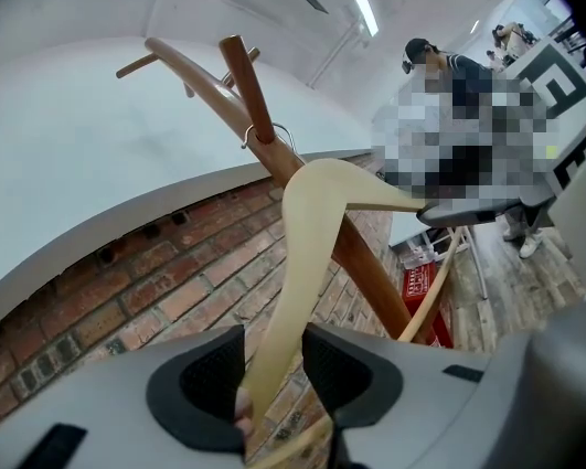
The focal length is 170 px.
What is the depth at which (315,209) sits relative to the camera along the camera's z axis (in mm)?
125

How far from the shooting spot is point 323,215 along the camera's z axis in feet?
0.406

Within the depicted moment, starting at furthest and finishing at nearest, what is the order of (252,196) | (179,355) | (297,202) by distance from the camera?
(252,196) → (297,202) → (179,355)

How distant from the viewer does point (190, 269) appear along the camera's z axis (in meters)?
0.325

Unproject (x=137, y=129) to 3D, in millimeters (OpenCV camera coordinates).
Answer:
(-327, -241, 240)

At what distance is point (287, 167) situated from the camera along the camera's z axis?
0.152 metres

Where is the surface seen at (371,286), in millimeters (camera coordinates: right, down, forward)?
(78, 50, 154)

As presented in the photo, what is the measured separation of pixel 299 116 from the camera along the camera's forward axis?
2.861 feet

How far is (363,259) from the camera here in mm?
154

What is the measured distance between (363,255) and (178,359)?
0.527 ft

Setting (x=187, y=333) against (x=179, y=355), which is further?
(x=187, y=333)

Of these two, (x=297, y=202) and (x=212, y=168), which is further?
(x=212, y=168)

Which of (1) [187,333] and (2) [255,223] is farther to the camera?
(2) [255,223]

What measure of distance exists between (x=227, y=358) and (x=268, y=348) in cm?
2.5

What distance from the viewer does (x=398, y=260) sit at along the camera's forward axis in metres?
1.035

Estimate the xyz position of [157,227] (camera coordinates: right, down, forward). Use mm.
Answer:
(-316, -21, 317)

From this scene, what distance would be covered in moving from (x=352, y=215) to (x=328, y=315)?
604 millimetres

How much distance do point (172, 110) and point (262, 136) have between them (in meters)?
0.414

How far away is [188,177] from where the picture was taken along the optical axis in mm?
270

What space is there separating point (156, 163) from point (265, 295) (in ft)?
1.258

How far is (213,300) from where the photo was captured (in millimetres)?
325

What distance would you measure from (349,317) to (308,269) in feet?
1.824

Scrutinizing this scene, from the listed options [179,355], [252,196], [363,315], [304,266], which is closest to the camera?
[179,355]
